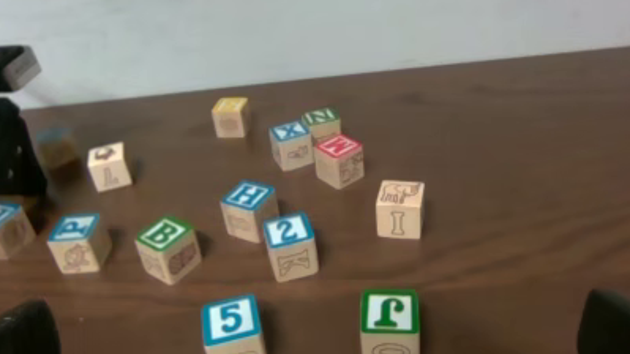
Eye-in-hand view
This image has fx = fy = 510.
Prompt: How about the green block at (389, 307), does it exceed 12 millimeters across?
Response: yes

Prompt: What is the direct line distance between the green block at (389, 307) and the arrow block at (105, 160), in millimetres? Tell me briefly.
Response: Roughly 288 millimeters.

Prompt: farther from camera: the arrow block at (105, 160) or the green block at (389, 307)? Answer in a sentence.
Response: The arrow block is the farther one.

